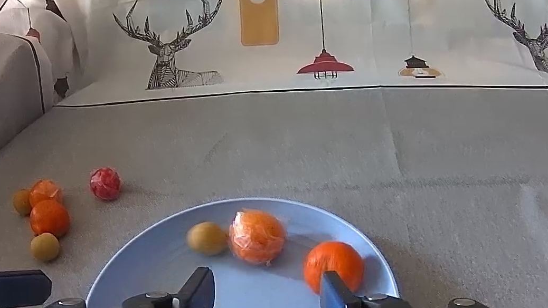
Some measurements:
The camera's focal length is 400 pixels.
the small yellow-green fruit near x=208, y=240_width ... 3.0 cm.
the small yellow-green fruit near x=208, y=240 distance from lens ... 28.0 cm.
